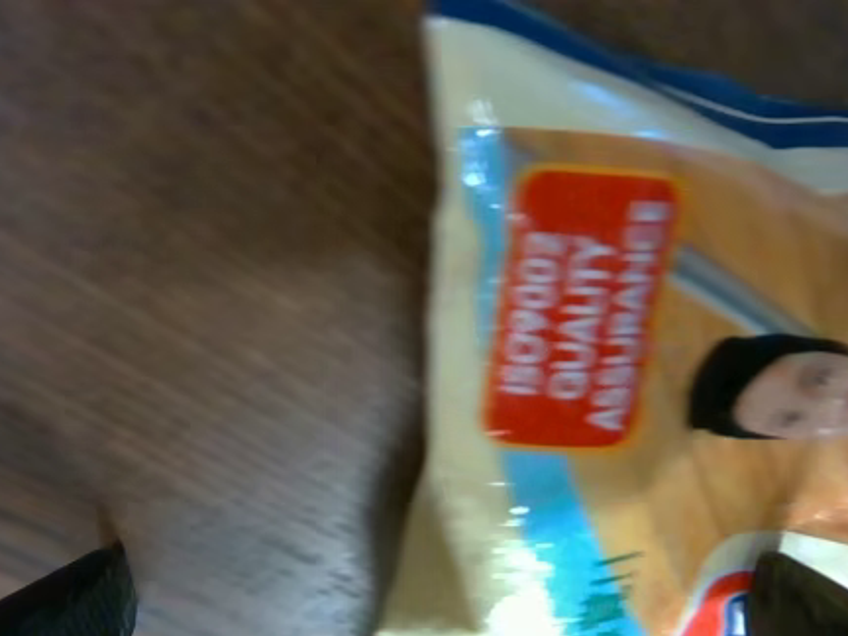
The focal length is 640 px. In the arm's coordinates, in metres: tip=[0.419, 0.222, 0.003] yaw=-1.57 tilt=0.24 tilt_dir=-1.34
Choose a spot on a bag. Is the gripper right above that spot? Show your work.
Bag: at (744, 267)
Where the gripper would land: (434, 584)
Offset right in the picture ≈ 0.038 m
Offset up in the picture ≈ 0.048 m
Picture right, in the arm's axes = (cos(yaw), sin(yaw)) = (cos(-1.57), sin(-1.57)) = (0.001, -1.000)
Picture up, in the arm's axes = (-sin(yaw), cos(yaw)) = (1.000, 0.001)
Move = offset right × picture right + offset up × picture up = 0.038 × (0.001, -1.000) + 0.048 × (1.000, 0.001) = (0.048, -0.038) m
Target = tip + move = (0.419, 0.222) + (0.048, -0.038) = (0.467, 0.184) m
Length of the move = √(0.048² + (-0.038)²) = 0.061 m
Lined up (within 0.02 m)? 0.061 ≥ 0.02, so no
